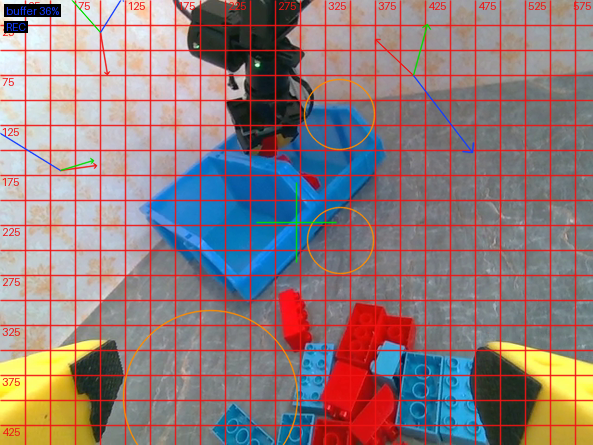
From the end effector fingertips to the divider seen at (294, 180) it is 40 cm.
